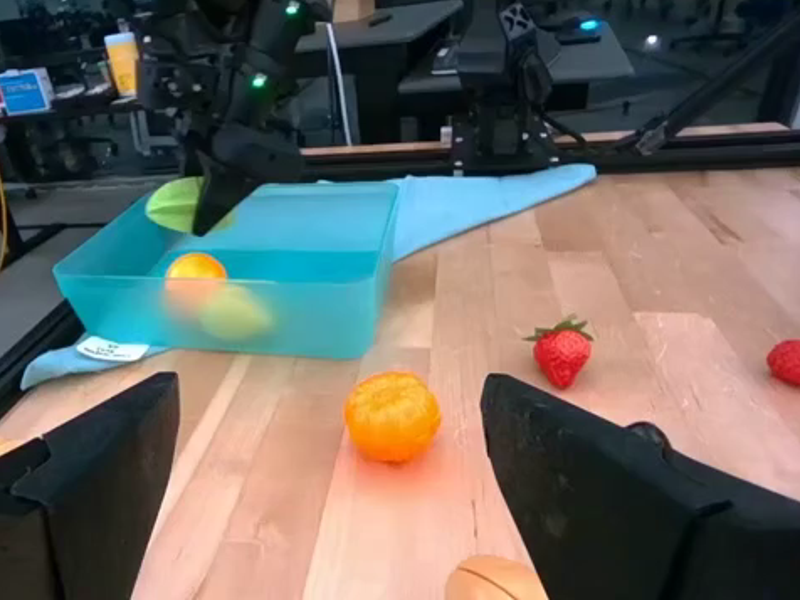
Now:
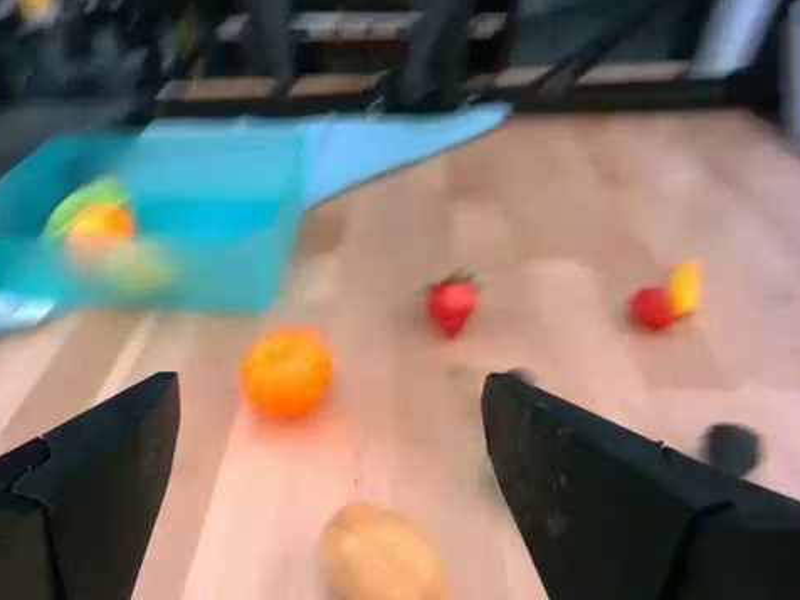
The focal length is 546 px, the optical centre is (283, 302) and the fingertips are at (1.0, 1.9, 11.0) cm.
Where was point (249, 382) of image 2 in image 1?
[351, 425]
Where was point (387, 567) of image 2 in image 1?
out of view
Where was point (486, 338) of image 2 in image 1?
[603, 390]
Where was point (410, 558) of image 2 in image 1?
out of view
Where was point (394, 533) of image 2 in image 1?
[523, 585]
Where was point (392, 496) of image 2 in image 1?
[515, 549]
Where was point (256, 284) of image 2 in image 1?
[352, 329]
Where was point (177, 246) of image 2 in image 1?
[269, 292]
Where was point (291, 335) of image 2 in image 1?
[392, 379]
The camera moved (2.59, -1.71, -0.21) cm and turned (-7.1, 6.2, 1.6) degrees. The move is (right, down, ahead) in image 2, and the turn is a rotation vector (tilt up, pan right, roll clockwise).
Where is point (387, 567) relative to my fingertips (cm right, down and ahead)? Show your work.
Same point in image 1: out of view, so can't triangulate
Estimated depth ≈ 20.5 cm
Right of the camera = (x - centre x) · depth / focal length = (387 - 283) · 20.5 / 546 = 3.9 cm
Down from the camera = (y - centre y) · depth / focal length = (567 - 302) · 20.5 / 546 = 9.9 cm
Offset = (right, down, depth) - fingertips = (3.9, 9.9, 20.5) - (1.0, 1.9, 11.0) = (2.9, 8.0, 9.5) cm
Would the fingertips close on that exact spot? no
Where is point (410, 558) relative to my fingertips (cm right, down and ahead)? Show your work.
Same point in image 1: out of view, so can't triangulate
Estimated depth ≈ 20.5 cm
Right of the camera = (x - centre x) · depth / focal length = (410 - 283) · 20.5 / 546 = 4.8 cm
Down from the camera = (y - centre y) · depth / focal length = (558 - 302) · 20.5 / 546 = 9.6 cm
Offset = (right, down, depth) - fingertips = (4.8, 9.6, 20.5) - (1.0, 1.9, 11.0) = (3.8, 7.7, 9.5) cm
Would the fingertips close on that exact spot? no
